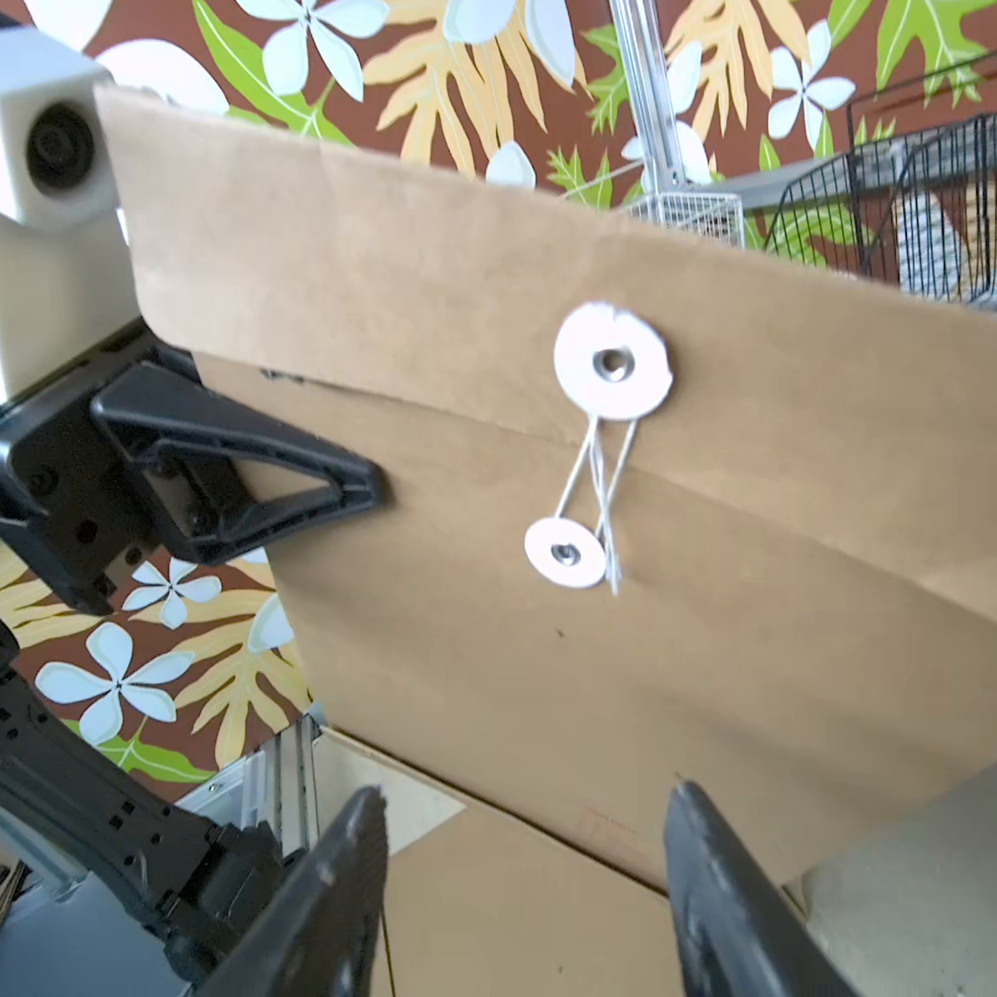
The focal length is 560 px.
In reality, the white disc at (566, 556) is 2.4 centimeters wide.
